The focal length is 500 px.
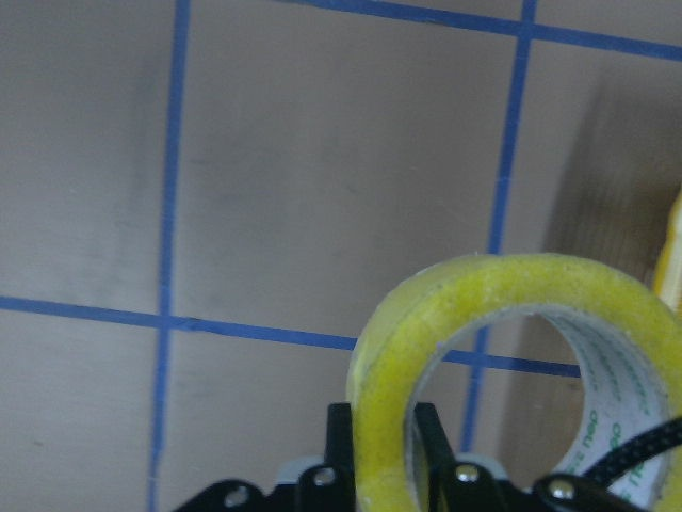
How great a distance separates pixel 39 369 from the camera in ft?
1.23

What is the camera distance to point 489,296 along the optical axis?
14.7 cm

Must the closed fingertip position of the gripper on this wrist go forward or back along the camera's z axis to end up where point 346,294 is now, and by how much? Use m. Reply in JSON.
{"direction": "forward", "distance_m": 0.210}

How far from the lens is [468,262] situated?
0.16 metres

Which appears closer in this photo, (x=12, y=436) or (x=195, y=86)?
(x=195, y=86)

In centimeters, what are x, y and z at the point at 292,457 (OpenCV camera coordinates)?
(-4.0, 15.7, 38.8)

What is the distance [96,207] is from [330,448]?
0.30 meters

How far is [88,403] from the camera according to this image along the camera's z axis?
1.245 feet

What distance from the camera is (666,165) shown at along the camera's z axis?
1.176 feet

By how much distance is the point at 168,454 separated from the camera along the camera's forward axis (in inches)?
15.22

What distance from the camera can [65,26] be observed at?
1.110ft

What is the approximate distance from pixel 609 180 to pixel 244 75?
27.2 centimetres

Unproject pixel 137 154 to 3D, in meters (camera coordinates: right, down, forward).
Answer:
(-0.146, -0.072, 0.352)

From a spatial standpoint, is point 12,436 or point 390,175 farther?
point 12,436

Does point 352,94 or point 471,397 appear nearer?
point 352,94

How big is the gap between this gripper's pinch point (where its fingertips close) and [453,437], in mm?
254

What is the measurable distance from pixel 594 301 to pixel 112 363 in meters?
0.34

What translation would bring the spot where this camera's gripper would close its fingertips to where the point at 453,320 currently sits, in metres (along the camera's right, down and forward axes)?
(0.021, -0.039, -0.014)

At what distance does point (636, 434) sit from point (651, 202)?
10.07 inches

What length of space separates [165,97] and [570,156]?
0.954 ft

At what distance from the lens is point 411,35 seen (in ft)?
1.12

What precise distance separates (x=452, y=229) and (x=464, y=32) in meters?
0.14

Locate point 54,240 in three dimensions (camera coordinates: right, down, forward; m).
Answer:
(-0.210, -0.011, 0.360)

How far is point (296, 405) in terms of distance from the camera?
1.254 ft

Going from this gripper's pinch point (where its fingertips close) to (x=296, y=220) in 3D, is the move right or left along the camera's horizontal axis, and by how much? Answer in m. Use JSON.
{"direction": "left", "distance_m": 0.046}
